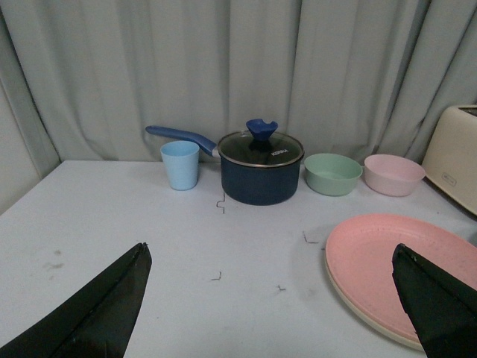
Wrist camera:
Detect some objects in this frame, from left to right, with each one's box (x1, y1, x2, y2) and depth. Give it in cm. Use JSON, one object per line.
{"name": "gray curtain", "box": [0, 0, 477, 161], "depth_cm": 59.3}
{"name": "gray curtain", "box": [0, 11, 59, 178], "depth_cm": 64.1}
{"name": "dark blue saucepan", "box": [145, 119, 304, 205], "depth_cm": 55.0}
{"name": "light blue cup", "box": [160, 140, 199, 190], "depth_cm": 56.5}
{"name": "green bowl", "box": [304, 154, 363, 196], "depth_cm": 67.2}
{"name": "pink plate", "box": [326, 214, 477, 350], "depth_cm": 44.8}
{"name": "pink bowl", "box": [364, 154, 426, 197], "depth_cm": 66.5}
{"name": "cream toaster", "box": [423, 105, 477, 215], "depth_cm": 58.4}

